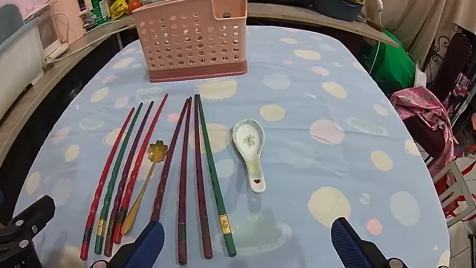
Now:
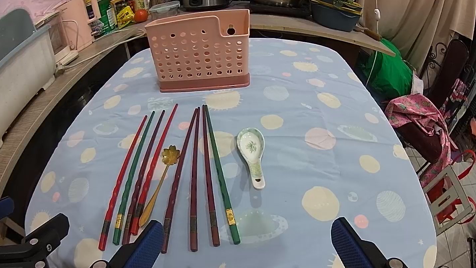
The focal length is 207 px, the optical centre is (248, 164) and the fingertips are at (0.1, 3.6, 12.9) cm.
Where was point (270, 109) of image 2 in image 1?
[271, 99]
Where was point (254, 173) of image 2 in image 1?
[252, 173]
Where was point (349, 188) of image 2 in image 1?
[360, 189]
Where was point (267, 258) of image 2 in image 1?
out of view
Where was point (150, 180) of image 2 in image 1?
[134, 181]
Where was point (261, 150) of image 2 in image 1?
[260, 145]
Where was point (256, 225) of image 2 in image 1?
[255, 234]
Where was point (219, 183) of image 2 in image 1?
[212, 184]
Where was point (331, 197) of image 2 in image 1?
[341, 199]
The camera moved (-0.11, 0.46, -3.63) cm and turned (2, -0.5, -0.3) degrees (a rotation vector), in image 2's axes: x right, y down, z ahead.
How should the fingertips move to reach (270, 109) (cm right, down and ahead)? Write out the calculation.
In image 1: (271, 99)
Lens distortion: small
With the camera's turn undone = (271, 99) rotated by (-2, 0.5, 0.3) degrees = (273, 107)
Shift in x = 273 - 270 = 3 px, too small to triangulate
Depth by eye ≈ 33.8 cm
Right of the camera ≈ 3.7 cm
Down from the camera ≈ -9.2 cm
Offset = (right, down, depth) - fingertips = (3.7, -9.2, 33.8) - (0.1, 3.6, 12.9) = (3.6, -12.8, 20.9) cm
Between the fingers? no
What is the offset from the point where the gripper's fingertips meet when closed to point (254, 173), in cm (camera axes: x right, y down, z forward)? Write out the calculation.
In image 1: (252, 173)
Lens distortion: small
With the camera's turn undone = (252, 173) rotated by (-2, 0.5, 0.3) degrees = (254, 180)
Shift in y = 180 - 173 = 7 px, too small to triangulate
Depth by eye ≈ 24.9 cm
Right of the camera = (x - centre x) * depth / focal length = (254 - 248) * 24.9 / 207 = 0.7 cm
Down from the camera = (y - centre y) * depth / focal length = (173 - 164) * 24.9 / 207 = 1.1 cm
Offset = (right, down, depth) - fingertips = (0.7, 1.1, 24.9) - (0.1, 3.6, 12.9) = (0.6, -2.5, 12.0) cm
Between the fingers? no
